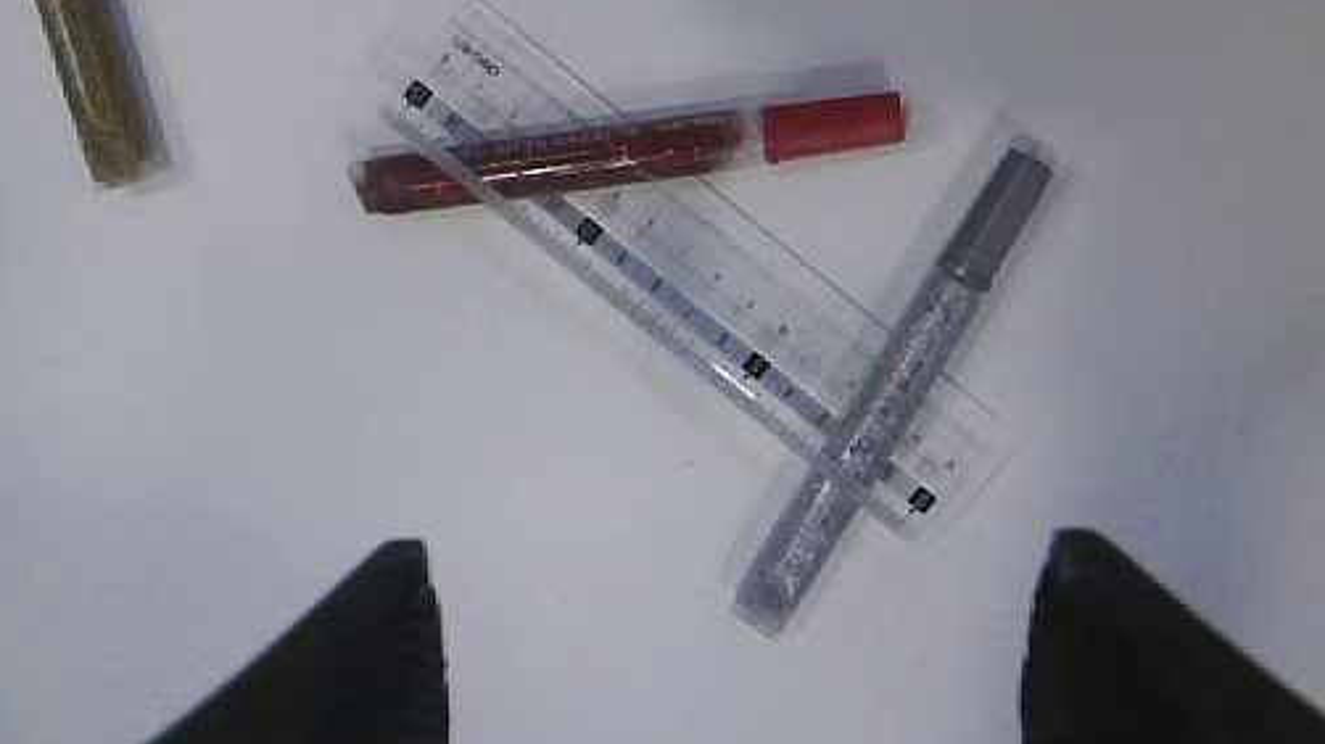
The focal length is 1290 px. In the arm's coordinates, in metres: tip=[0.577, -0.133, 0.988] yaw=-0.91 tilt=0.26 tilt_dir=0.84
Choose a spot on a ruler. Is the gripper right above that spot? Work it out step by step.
Ruler: pixel (732, 304)
Where the gripper would land: (753, 276)
Error right in the image ≈ -0.005 m
Error up in the image ≈ -0.006 m
Image right, in the arm's axes = (cos(yaw), sin(yaw)) = (cos(-0.91), sin(-0.91)) = (0.614, -0.790)
Image up, in the arm's axes = (-sin(yaw), cos(yaw)) = (0.790, 0.614)
Move = error right × image right + error up × image up = -0.005 × (0.614, -0.790) + (-0.006) × (0.790, 0.614) = (-0.008, 0.000) m
New position = tip + move = (0.577, -0.133) + (-0.008, 0.000) = (0.569, -0.133) m
Length of the move = √((-0.008)² + 0.000²) = 0.008 m
Lined up (within 0.02 m)? 0.008 < 0.02, so yes
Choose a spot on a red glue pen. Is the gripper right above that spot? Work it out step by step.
Red glue pen: pixel (698, 141)
Where the gripper would land: (753, 276)
Error right in the image ≈ -0.013 m
Error up in the image ≈ 0.033 m
Image right, in the arm's axes = (cos(yaw), sin(yaw)) = (cos(-0.91), sin(-0.91)) = (0.614, -0.790)
Image up, in the arm's axes = (-sin(yaw), cos(yaw)) = (0.790, 0.614)
Move = error right × image right + error up × image up = -0.013 × (0.614, -0.790) + 0.033 × (0.790, 0.614) = (0.018, 0.031) m
New position = tip + move = (0.577, -0.133) + (0.018, 0.031) = (0.595, -0.102) m
Length of the move = √(0.018² + 0.031²) = 0.036 m
Lined up (within 0.02 m)? 0.036 ≥ 0.02, so no
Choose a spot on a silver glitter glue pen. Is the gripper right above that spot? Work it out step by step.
Silver glitter glue pen: pixel (803, 536)
Where the gripper would land: (753, 276)
Error right in the image ≈ 0.012 m
Error up in the image ≈ -0.061 m
Image right, in the arm's axes = (cos(yaw), sin(yaw)) = (cos(-0.91), sin(-0.91)) = (0.614, -0.790)
Image up, in the arm's axes = (-sin(yaw), cos(yaw)) = (0.790, 0.614)
Move = error right × image right + error up × image up = 0.012 × (0.614, -0.790) + (-0.061) × (0.790, 0.614) = (-0.041, -0.047) m
New position = tip + move = (0.577, -0.133) + (-0.041, -0.047) = (0.536, -0.180) m
Length of the move = √((-0.041)² + (-0.047)²) = 0.062 m
Lined up (within 0.02 m)? 0.062 ≥ 0.02, so no
